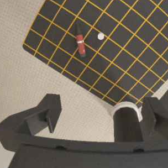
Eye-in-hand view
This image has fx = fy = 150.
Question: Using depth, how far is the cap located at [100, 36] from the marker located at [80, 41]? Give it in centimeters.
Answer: 5.3 cm

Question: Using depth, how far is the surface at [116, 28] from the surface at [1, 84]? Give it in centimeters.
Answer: 42.7 cm

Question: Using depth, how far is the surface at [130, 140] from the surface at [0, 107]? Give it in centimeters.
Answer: 50.8 cm

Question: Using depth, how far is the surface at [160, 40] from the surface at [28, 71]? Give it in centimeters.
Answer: 39.3 cm

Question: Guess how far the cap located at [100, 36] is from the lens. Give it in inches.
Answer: 13.8 in

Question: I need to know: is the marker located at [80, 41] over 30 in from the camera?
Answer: Nope

